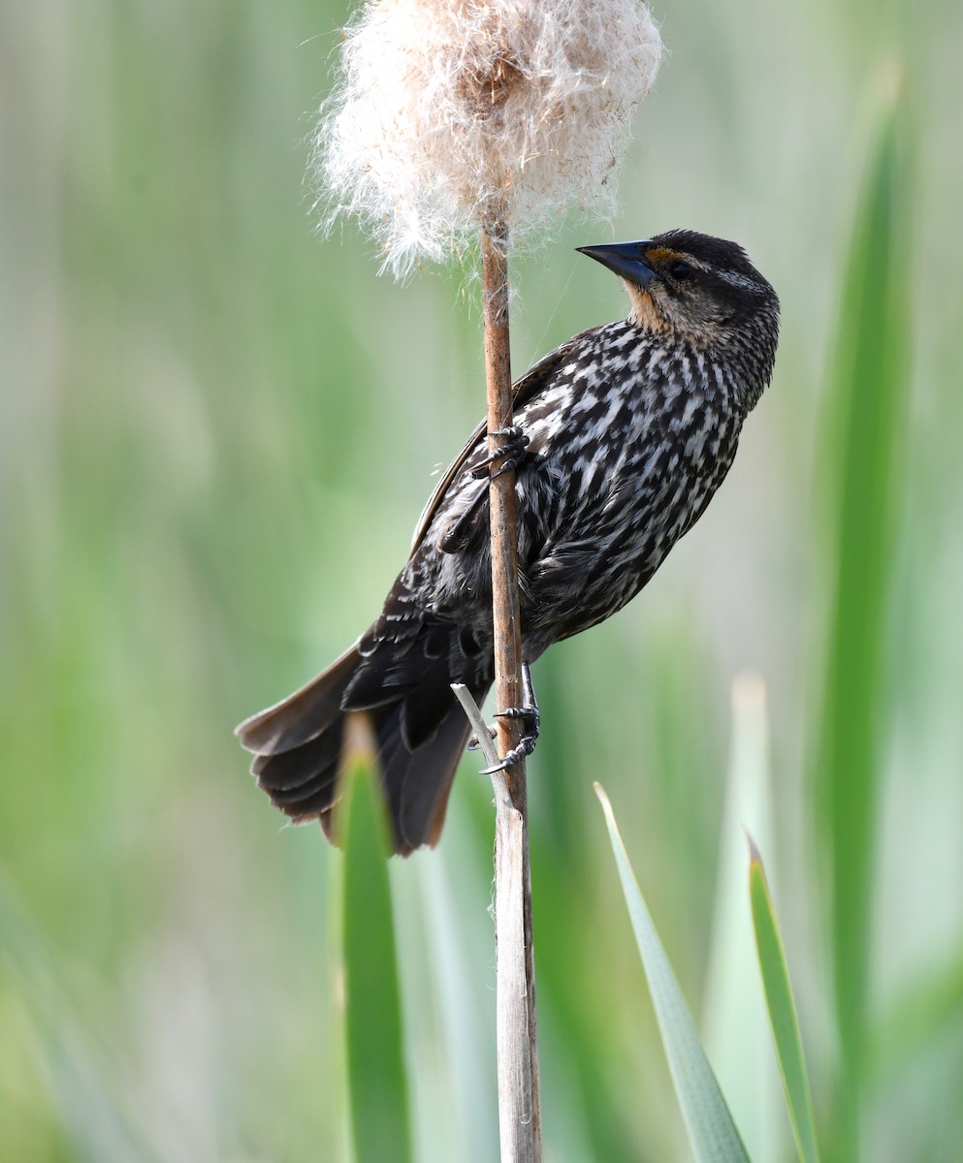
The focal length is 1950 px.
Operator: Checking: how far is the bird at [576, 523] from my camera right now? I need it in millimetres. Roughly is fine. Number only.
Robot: 487
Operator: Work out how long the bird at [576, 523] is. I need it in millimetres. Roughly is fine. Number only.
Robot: 185
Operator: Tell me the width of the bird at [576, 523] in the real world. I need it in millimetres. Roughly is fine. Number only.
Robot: 58
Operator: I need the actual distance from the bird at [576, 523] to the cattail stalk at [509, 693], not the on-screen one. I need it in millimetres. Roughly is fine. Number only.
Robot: 92
